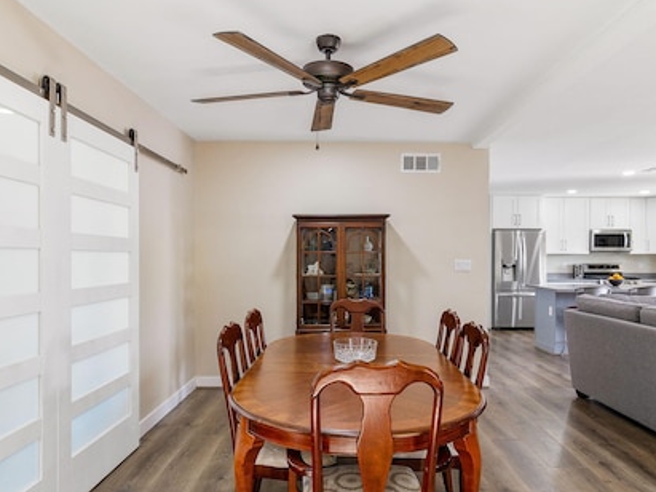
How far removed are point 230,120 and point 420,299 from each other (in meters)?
2.44

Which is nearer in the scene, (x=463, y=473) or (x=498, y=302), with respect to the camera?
(x=463, y=473)

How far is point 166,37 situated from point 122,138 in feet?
2.72

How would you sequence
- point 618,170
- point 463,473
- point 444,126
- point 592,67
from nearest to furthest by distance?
point 463,473, point 592,67, point 444,126, point 618,170

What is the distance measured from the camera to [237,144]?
15.2 feet

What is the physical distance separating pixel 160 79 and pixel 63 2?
2.89 feet

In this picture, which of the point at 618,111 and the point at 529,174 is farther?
the point at 529,174

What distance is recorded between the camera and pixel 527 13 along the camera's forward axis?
7.30 ft

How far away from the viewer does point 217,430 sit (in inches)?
133

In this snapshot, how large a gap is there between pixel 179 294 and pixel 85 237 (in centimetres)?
169

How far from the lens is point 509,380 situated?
4587 millimetres

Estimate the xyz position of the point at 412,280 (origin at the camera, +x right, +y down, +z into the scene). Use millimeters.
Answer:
(860, 355, 4553)

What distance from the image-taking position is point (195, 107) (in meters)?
3.66

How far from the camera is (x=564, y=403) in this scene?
390 cm

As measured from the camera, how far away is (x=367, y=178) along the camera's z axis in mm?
4607

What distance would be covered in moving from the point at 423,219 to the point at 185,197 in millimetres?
2318

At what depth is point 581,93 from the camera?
3.10 meters

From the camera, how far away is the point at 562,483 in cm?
250

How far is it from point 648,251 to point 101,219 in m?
8.62

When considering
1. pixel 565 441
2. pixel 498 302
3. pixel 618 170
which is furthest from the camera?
pixel 498 302

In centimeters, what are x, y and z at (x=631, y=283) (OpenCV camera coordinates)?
(513, 64, 749)

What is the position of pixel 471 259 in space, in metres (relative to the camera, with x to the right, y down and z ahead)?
(1.45, 0.14, 4.54)

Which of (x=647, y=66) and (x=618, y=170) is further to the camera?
(x=618, y=170)
